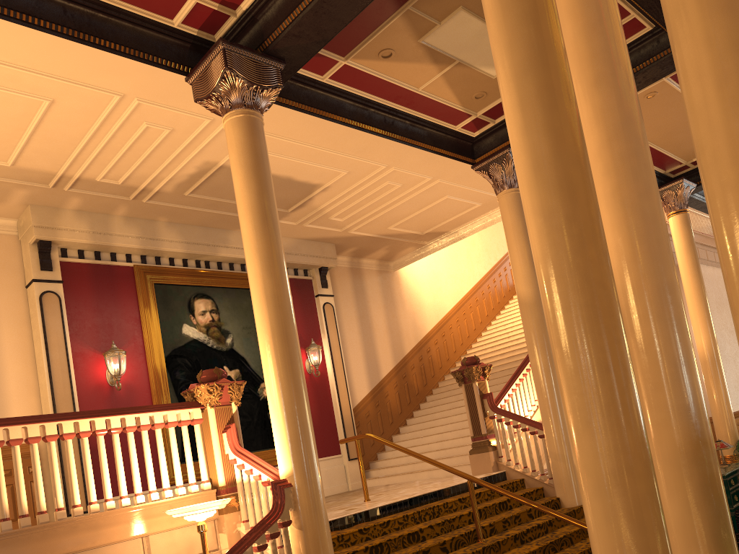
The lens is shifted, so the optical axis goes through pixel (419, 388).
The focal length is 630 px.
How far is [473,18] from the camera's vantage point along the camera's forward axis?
6.24m

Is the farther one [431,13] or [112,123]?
[112,123]

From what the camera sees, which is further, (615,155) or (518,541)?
(518,541)

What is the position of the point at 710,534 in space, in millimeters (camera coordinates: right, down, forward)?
(1567, 780, 3349)

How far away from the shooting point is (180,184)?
8704 millimetres

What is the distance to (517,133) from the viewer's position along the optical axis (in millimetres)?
3016

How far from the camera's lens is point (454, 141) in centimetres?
857

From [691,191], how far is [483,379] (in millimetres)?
5607

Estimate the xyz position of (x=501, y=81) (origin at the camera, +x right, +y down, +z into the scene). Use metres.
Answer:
(0.39, -1.51, 3.08)

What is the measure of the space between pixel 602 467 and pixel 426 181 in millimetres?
8245

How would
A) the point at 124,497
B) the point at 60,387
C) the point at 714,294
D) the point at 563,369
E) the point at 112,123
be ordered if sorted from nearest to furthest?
the point at 563,369, the point at 124,497, the point at 112,123, the point at 60,387, the point at 714,294

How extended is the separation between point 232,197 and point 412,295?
5.88 m

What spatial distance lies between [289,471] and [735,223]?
13.0 feet

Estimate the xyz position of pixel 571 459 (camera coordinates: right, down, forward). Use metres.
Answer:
(2.07, 0.96, 8.44)

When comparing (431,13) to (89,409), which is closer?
(431,13)

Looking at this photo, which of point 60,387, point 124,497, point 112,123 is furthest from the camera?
point 60,387

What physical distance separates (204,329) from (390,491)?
414 centimetres

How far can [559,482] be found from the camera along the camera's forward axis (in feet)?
27.7

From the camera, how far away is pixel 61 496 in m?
5.21

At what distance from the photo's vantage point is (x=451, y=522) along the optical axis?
7.29m

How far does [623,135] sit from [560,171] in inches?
36.0

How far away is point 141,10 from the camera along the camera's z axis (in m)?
5.30

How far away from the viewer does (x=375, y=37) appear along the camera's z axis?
6239mm
